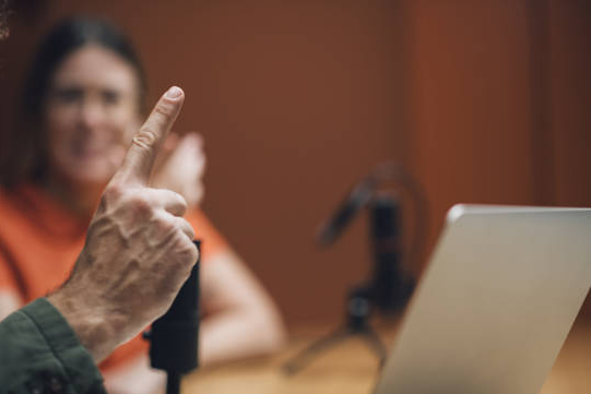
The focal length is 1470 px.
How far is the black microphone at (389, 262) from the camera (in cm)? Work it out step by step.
Edges: (382, 195), (396, 314)
Actual size across the line of sight ≈ 17.6 cm
Apparent size = √((396 − 382)² + (314 − 195)²) = 120 px
Distance from the camera = focal length × actual size ÷ apparent size = 1470 × 17.6 ÷ 120 = 215.6 cm
